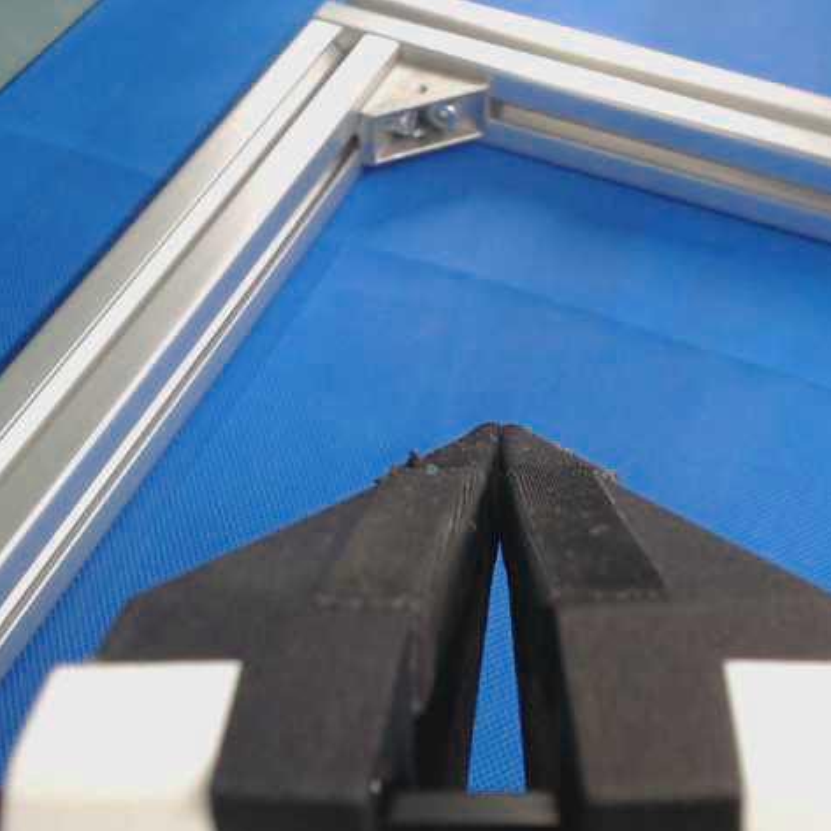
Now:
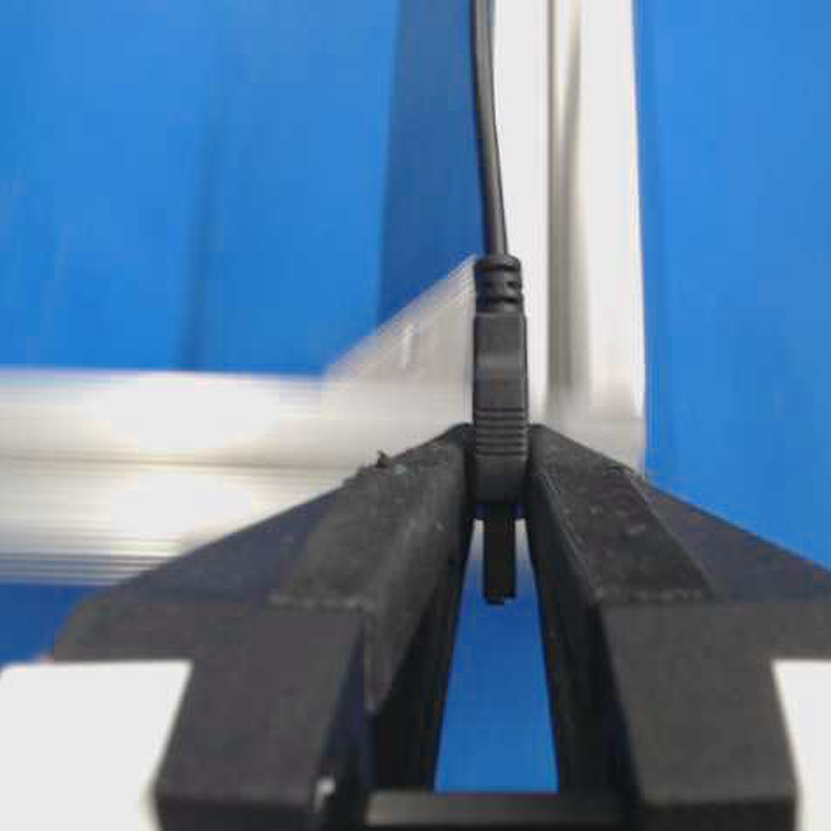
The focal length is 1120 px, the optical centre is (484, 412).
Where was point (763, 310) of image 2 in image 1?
out of view
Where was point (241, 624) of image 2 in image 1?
on the gripper
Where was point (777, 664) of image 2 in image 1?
on the gripper
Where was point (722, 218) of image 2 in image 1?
out of view
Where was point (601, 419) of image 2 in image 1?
out of view
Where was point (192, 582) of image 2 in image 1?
on the gripper
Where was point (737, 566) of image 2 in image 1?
on the gripper
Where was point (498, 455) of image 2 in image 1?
moved
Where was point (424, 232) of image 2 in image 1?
out of view
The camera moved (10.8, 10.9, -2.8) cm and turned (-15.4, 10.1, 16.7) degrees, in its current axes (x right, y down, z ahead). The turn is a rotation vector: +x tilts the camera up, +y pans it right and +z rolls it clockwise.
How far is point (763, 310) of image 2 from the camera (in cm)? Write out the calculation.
Same point in image 1: out of view, so can't triangulate
Depth ≈ 24.6 cm
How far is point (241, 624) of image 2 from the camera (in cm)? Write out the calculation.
Same point in image 1: it moves with the camera, so can't triangulate
Depth ≈ 7.3 cm
